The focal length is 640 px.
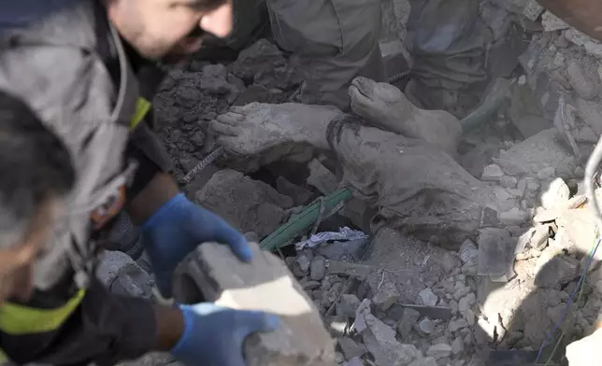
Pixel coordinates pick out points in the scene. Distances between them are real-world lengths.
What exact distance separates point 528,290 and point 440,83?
1883 millimetres

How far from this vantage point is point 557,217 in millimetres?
2557

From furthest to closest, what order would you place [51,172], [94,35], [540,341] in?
[540,341] → [94,35] → [51,172]

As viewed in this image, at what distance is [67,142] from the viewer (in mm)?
1440

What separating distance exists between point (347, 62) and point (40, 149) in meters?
2.77

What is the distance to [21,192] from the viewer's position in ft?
3.65

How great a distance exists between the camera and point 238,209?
3.32 metres

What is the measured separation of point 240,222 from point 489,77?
179 centimetres

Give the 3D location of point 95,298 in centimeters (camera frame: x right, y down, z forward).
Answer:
(-57, 32, 178)

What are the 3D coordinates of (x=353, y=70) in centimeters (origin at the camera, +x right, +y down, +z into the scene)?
(31, -66, 375)

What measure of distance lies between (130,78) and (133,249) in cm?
189

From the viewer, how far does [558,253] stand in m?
2.47

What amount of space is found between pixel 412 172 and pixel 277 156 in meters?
0.90

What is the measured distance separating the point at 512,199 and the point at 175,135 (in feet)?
7.25

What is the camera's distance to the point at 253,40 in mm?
4691

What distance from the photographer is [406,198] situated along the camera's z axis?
2945 millimetres

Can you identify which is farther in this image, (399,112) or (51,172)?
(399,112)

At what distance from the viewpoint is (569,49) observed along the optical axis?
303 cm

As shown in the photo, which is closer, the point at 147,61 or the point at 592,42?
the point at 147,61

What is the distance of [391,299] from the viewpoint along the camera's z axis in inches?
104

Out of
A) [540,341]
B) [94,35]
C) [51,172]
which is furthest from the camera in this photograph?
[540,341]

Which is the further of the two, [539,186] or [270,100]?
[270,100]

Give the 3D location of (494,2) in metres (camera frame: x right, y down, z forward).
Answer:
(1.13, -1.06, 3.76)
